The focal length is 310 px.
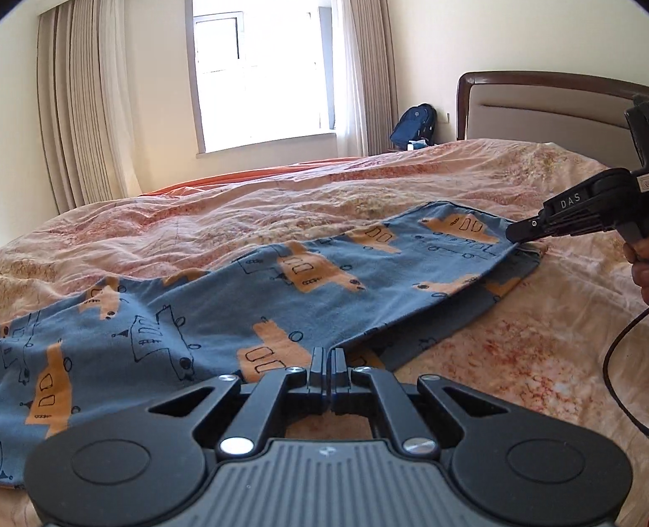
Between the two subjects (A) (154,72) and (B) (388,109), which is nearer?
(A) (154,72)

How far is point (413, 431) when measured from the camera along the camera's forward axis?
0.204 feet

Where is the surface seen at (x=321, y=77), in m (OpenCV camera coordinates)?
(-0.041, -2.137, 3.120)

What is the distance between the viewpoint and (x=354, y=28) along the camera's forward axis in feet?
7.520

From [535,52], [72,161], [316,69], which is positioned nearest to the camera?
[535,52]

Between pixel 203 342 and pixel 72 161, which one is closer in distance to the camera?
pixel 203 342

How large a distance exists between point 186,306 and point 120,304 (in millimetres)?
62

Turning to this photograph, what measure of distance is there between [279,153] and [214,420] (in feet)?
9.247

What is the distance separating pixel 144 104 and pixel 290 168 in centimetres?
175.9

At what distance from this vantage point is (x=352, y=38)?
2.324m

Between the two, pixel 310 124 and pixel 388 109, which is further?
pixel 310 124

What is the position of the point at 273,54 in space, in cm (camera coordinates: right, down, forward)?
(-57.9, -236.8, 290.0)

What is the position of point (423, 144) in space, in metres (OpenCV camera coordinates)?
(0.755, -0.924, 2.199)

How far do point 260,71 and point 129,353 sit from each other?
11.733 ft

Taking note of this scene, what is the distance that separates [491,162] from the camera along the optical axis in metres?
0.612

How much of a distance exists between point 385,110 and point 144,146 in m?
2.223

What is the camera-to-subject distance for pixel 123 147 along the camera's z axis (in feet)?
6.436

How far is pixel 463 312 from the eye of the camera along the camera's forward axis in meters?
0.214

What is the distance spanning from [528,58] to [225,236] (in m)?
2.021

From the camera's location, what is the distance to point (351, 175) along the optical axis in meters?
0.606

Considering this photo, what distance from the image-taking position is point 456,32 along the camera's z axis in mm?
1706

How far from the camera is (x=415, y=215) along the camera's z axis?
1.209 feet

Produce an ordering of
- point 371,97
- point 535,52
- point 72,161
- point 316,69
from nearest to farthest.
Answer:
point 535,52, point 72,161, point 371,97, point 316,69
